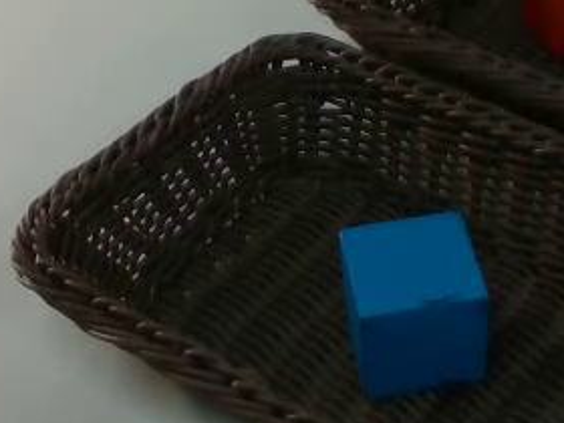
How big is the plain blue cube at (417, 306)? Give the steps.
Actual span: about 6.8 cm
Edge pixels: (405, 220), (430, 390)
Span in pixels = sqrt((430 - 405)^2 + (390 - 220)^2) = 172 px
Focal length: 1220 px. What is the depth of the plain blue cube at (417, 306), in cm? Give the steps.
Depth = focal length * actual span / span in pixels = 1220 * 6.8 / 172 = 48.2 cm
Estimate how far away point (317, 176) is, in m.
0.582
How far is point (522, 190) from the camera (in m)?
0.523
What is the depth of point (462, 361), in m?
0.480
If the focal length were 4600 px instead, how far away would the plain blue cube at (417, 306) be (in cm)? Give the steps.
Depth = focal length * actual span / span in pixels = 4600 * 6.8 / 172 = 181.9 cm
